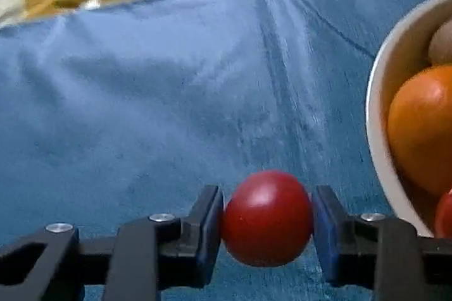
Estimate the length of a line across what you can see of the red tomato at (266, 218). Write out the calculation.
Actual size ≈ 2.7 cm
Endpoints: (264, 170), (269, 267)
Size in the image = √((269 − 264)² + (267 − 170)²) = 97 px
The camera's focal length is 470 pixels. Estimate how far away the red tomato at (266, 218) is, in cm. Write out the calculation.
Distance from the camera = focal length × actual size ÷ size in the image = 470 × 2.7 ÷ 97 = 13.1 cm
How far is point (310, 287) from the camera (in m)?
0.177
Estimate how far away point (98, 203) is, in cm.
21.2
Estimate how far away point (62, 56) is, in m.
0.284
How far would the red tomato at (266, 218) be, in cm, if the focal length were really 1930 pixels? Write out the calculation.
Distance from the camera = focal length × actual size ÷ size in the image = 1930 × 2.7 ÷ 97 = 53.7 cm
